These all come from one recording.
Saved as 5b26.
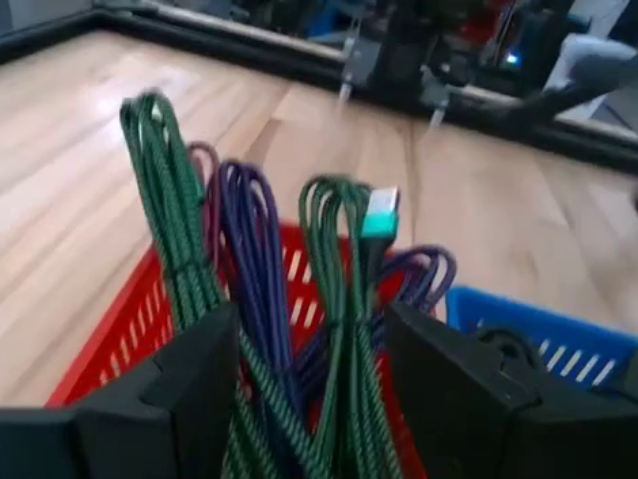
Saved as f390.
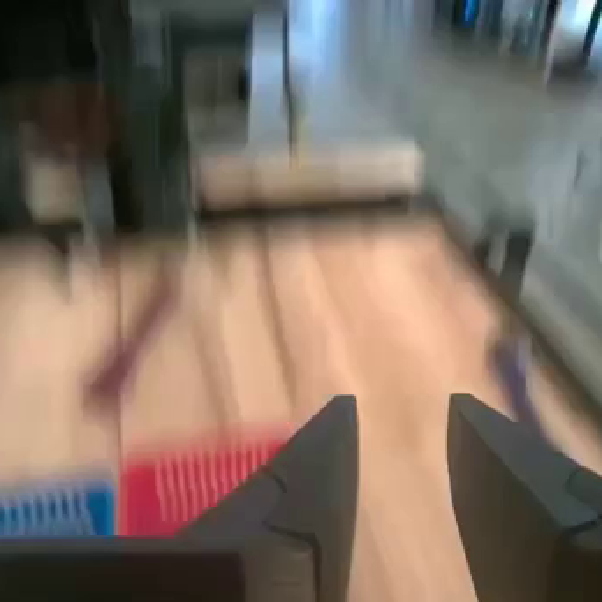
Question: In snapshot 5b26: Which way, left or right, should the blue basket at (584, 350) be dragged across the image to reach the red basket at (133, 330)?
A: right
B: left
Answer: B

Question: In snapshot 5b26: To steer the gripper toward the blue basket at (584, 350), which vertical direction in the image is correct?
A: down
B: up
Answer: A

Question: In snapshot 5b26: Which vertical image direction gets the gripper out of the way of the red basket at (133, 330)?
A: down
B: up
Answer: B

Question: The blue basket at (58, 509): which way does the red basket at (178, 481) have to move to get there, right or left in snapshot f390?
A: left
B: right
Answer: A

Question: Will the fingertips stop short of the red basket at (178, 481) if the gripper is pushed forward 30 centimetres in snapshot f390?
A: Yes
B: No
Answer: B

